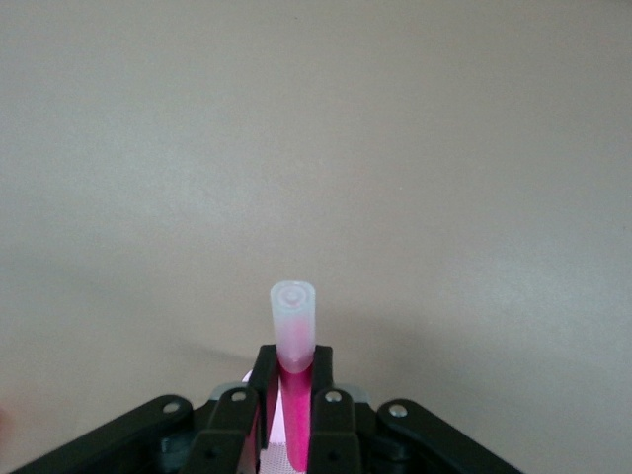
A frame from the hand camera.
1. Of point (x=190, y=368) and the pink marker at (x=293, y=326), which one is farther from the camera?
point (x=190, y=368)
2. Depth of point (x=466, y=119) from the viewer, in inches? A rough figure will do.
15 in
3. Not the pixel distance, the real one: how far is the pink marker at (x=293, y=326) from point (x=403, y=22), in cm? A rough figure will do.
37 cm
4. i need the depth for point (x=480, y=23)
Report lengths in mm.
393 mm
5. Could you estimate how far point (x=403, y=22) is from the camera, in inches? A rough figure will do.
15 in
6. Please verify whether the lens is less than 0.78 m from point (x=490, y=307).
yes
